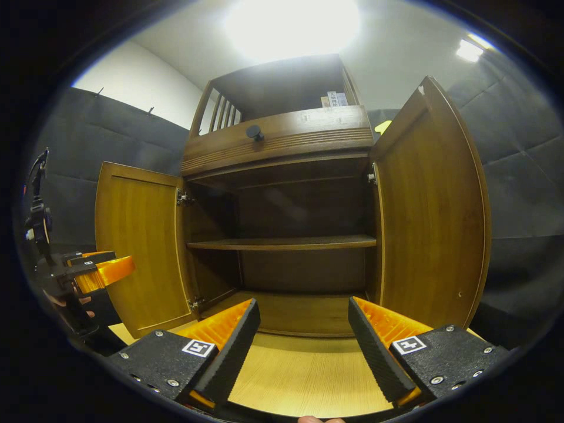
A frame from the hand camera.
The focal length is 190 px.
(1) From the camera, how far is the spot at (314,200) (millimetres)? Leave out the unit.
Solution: 766
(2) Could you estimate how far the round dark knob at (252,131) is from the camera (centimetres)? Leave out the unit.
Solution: 44.3
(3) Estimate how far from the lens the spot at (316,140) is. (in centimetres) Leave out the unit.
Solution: 42.1
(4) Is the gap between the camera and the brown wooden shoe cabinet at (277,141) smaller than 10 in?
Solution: no
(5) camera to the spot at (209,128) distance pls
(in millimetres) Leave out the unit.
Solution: 722
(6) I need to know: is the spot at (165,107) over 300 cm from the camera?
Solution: no
